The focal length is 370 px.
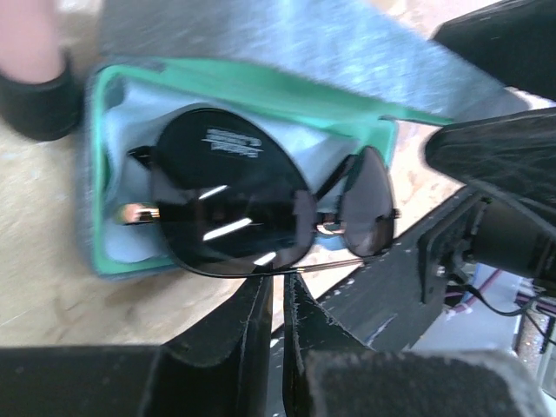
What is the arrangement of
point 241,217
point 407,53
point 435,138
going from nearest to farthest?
1. point 407,53
2. point 435,138
3. point 241,217

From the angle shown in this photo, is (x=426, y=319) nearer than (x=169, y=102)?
No

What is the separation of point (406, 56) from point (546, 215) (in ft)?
0.229

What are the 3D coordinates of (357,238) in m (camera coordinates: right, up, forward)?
(0.037, -0.014, 0.172)

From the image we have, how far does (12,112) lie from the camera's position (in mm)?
92

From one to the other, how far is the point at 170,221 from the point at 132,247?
0.018 meters

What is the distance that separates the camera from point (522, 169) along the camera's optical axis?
99 mm

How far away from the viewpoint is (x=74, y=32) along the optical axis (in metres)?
0.111

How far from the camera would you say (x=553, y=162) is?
93 mm

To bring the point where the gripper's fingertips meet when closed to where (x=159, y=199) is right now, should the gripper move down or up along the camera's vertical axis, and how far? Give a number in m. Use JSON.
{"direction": "up", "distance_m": 0.028}

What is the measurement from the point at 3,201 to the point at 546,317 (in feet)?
2.884

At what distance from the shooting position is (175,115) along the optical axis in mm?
121

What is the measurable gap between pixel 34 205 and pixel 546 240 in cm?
35.4

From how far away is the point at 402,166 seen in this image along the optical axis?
0.260m

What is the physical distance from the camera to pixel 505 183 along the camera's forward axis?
0.106m

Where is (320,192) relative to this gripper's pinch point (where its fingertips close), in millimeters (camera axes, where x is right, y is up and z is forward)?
(21, 34, 38)

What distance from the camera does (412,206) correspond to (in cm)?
28.6

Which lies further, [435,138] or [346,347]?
[435,138]

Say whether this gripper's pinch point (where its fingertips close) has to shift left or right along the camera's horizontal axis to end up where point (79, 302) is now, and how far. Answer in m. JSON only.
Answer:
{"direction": "left", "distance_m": 0.069}

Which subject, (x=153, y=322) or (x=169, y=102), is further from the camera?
(x=153, y=322)

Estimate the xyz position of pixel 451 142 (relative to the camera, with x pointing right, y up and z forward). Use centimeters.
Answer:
(4.7, 1.8, 9.9)

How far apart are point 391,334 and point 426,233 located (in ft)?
0.290

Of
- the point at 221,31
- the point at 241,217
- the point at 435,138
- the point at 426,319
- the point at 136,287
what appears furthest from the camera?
the point at 426,319

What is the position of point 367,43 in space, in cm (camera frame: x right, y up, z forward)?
(1.7, 3.2, 7.1)

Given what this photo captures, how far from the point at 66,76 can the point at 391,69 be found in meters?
0.075

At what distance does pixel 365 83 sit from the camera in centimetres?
7.5

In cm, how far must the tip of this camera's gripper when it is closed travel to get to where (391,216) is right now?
7.5
